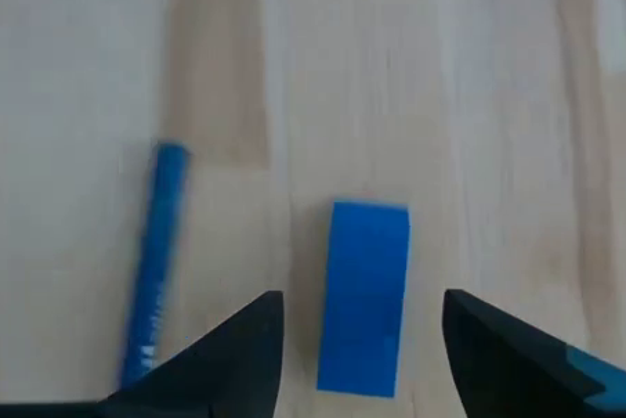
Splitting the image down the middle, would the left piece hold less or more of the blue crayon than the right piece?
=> more
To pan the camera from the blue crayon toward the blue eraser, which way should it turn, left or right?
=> right
